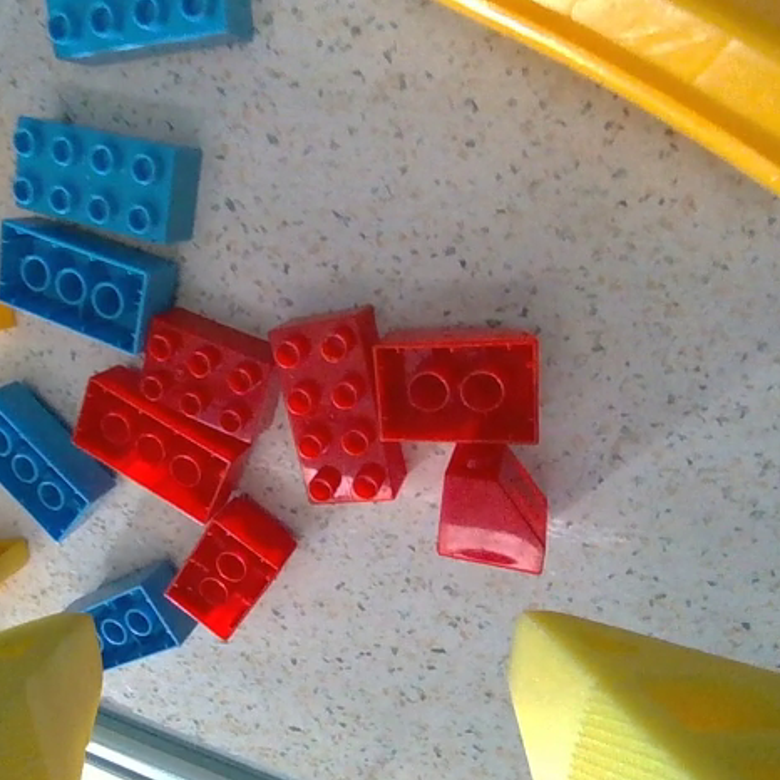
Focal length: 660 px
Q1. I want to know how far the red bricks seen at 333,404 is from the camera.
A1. About 216 mm.

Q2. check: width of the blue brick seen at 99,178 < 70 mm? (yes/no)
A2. Yes.

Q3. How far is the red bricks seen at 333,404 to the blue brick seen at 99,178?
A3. Around 109 mm, point to point.

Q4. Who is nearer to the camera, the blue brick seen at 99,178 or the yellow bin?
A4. Should be the yellow bin.

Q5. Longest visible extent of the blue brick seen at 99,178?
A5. 66 mm, roughly.

